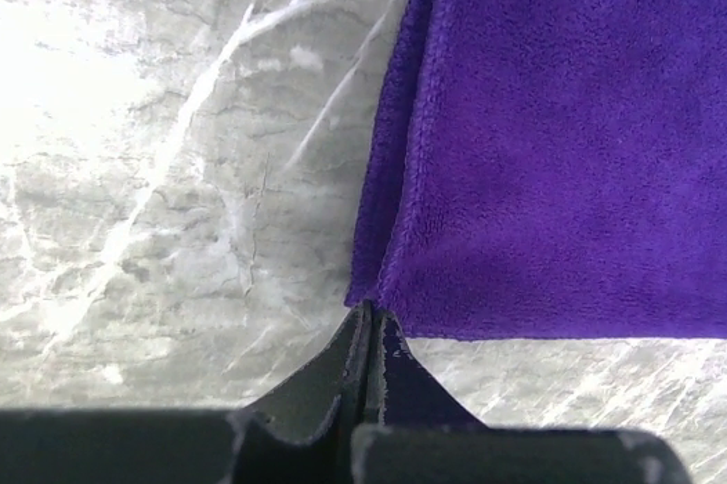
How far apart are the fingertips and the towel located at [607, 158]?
approximately 9.2 cm
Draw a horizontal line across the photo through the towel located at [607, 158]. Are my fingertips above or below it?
below
